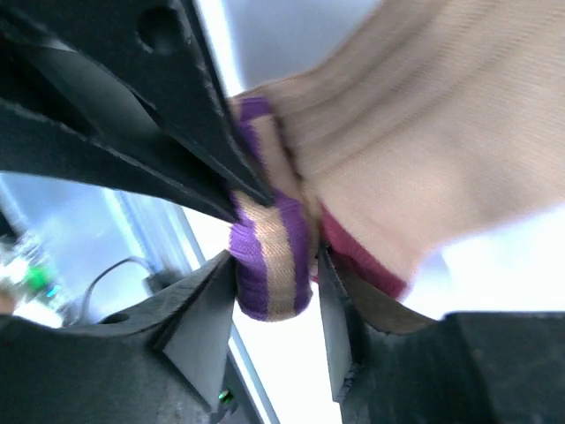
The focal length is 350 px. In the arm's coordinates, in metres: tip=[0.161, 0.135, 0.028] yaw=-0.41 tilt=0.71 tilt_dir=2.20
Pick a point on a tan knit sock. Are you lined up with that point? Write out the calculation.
Tan knit sock: pixel (425, 132)
Where the gripper would land, going straight down: (277, 253)
Gap right in the picture ≈ 0.048 m
Gap up in the picture ≈ 0.060 m
Picture right, in the arm's axes = (cos(yaw), sin(yaw)) = (cos(-0.41), sin(-0.41)) = (0.917, -0.399)
Picture up, in the arm's axes = (-sin(yaw), cos(yaw)) = (0.399, 0.917)
Move = gap right × picture right + gap up × picture up = 0.048 × (0.917, -0.399) + 0.060 × (0.399, 0.917) = (0.068, 0.036) m
Target = tip + move = (0.161, 0.135) + (0.068, 0.036) = (0.229, 0.171) m
Length of the move = √(0.068² + 0.036²) = 0.077 m
Lined up (within 0.02 m)? 0.077 ≥ 0.02, so no
